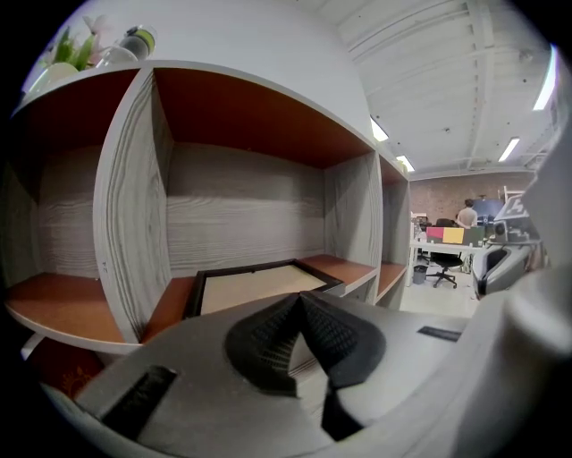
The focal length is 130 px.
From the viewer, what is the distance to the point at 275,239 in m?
0.239

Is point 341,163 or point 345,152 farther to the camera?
point 341,163

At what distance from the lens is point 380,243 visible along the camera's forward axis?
0.202 m

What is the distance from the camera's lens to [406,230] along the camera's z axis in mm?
351

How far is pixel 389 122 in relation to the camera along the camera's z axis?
5.595ft

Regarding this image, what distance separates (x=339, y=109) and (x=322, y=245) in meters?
0.423

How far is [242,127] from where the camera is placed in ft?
0.472

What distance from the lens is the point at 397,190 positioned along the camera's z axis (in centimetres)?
35.8

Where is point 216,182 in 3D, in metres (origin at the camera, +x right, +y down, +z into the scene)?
(-0.109, -0.067, 0.181)

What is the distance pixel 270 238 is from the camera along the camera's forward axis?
0.768 feet

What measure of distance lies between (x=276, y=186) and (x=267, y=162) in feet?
0.153

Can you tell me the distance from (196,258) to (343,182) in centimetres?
29.4

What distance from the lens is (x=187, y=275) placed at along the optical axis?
6.32 inches

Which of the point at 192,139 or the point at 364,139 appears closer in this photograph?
the point at 192,139

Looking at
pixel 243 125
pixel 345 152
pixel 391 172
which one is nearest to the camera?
pixel 243 125

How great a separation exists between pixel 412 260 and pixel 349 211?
8.324 ft

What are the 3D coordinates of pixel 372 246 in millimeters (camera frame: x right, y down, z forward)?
(143, 32, 212)

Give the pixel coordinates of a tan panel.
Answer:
(259, 286)
